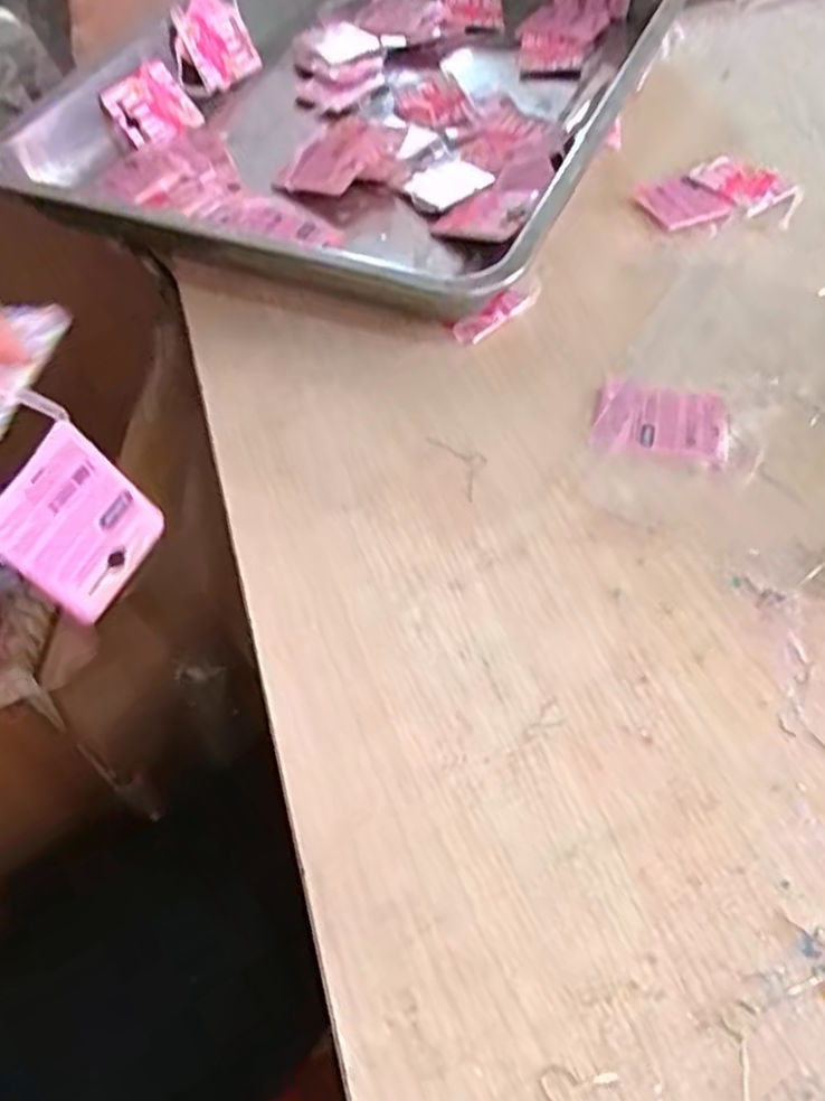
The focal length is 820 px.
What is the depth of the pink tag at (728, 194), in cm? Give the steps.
Opposite edges: (634, 199), (799, 189)
True span ≈ 9.9 cm
Apparent span = sqrt((799 - 634)^2 + (199 - 189)^2) = 165 px
Depth = focal length * true span / apparent span = 820 * 9.9 / 165 = 49.2 cm
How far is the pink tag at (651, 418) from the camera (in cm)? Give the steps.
Opposite edges: (593, 414), (728, 432)
True span ≈ 6.3 cm
Apparent span = sqrt((728 - 593)^2 + (432 - 414)^2) = 136 px
Depth = focal length * true span / apparent span = 820 * 6.3 / 136 = 38.0 cm
